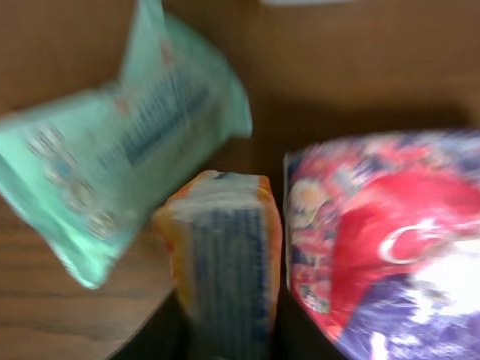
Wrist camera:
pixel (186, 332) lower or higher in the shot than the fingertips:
lower
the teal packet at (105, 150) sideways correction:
2.1 inches left
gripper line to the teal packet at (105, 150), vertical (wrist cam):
0.8 inches up
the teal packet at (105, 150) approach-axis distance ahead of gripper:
2.5 inches
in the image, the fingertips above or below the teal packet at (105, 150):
below
